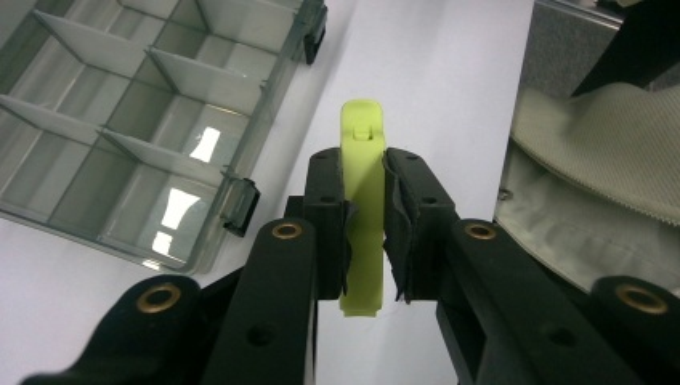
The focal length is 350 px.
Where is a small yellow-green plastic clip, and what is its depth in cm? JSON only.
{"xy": [361, 199], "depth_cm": 9.7}
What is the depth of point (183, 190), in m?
0.199
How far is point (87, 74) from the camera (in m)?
0.216
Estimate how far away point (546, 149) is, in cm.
26.0
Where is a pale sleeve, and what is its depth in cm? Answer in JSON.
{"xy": [594, 175], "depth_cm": 23.2}
